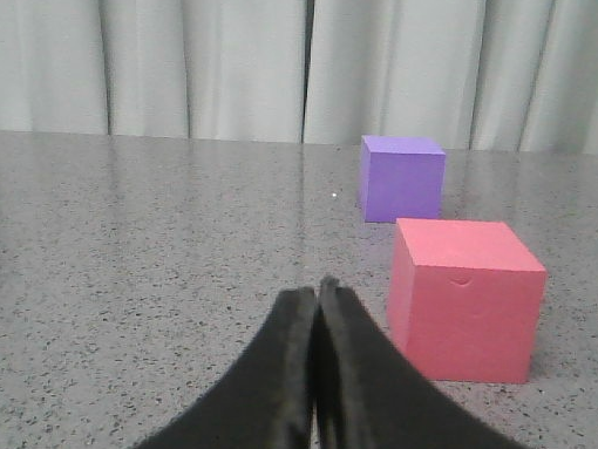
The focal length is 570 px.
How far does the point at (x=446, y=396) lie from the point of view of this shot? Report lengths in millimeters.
78
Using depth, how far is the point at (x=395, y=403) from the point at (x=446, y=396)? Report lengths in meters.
0.008
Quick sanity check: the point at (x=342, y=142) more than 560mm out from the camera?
yes
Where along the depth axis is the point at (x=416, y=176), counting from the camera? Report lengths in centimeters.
45.8
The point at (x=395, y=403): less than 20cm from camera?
yes
